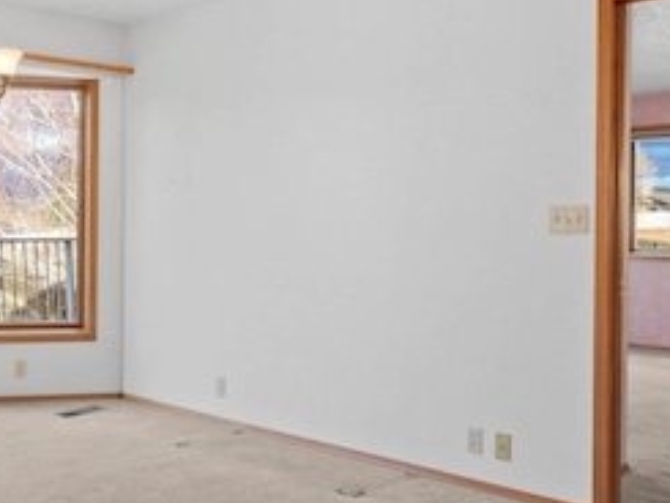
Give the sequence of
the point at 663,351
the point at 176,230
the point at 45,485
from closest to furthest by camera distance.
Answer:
the point at 45,485, the point at 176,230, the point at 663,351

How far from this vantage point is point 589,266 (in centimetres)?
391

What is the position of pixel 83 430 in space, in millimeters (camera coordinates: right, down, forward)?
(-1455, 1033, 4847)

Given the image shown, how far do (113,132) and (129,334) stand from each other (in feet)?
4.57

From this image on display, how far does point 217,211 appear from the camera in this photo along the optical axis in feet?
17.4

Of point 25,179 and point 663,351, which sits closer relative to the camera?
point 25,179

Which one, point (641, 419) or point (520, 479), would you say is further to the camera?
point (641, 419)

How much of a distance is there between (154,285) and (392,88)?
214cm

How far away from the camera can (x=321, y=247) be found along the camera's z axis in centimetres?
479

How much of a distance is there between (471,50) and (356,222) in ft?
3.39

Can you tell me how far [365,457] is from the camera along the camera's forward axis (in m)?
4.59

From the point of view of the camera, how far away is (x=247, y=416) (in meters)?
5.16

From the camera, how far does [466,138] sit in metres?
4.26

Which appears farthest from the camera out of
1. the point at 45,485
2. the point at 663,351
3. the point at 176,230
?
the point at 663,351

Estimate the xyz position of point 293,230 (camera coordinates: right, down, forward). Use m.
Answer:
(-0.25, -0.12, 4.91)

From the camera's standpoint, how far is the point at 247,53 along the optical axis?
16.8 ft

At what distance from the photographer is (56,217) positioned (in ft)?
19.1

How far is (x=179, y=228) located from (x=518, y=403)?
7.97ft

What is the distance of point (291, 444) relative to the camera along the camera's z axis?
4.82m

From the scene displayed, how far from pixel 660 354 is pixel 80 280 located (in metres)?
5.85

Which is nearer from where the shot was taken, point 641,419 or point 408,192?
point 408,192

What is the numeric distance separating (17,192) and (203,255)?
1439 millimetres

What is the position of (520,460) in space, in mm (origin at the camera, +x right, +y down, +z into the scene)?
(790, 925, 4083)
